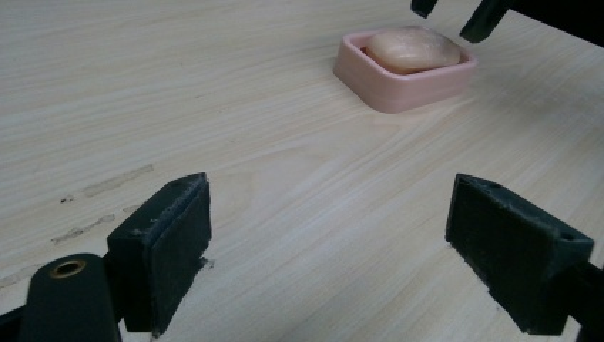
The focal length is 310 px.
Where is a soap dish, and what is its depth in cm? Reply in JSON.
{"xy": [393, 93], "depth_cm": 26.3}
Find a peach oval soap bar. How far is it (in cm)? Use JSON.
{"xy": [409, 49], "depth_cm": 27.1}
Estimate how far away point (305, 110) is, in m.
0.259
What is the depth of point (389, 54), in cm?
26.8
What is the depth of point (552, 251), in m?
0.062
